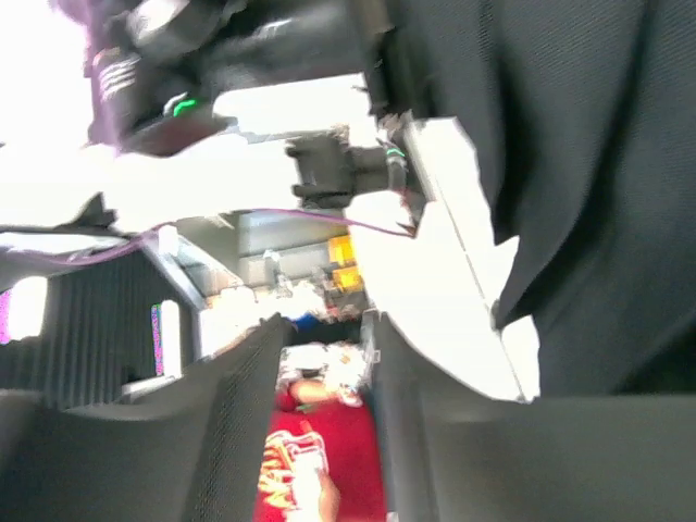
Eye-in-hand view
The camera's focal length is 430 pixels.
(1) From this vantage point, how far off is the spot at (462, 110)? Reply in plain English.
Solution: It's about 8.5 inches away.
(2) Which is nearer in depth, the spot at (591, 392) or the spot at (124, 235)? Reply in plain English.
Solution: The spot at (591, 392).
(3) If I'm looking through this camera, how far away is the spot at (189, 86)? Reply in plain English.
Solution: Roughly 9.5 inches from the viewpoint.
